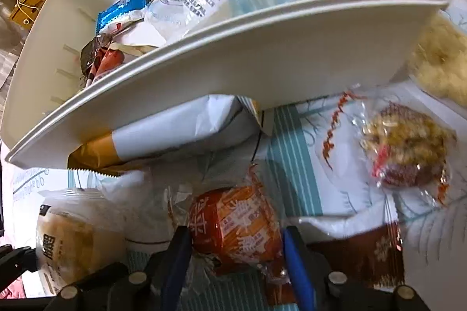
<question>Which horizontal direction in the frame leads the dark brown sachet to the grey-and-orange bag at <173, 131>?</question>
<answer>left</answer>
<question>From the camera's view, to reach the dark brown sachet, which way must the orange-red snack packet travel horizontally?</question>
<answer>right</answer>
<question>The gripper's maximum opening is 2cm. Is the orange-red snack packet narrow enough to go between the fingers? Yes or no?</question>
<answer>no</answer>
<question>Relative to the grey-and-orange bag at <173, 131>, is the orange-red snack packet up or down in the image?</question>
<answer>down</answer>
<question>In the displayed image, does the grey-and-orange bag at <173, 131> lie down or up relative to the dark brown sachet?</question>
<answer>up</answer>
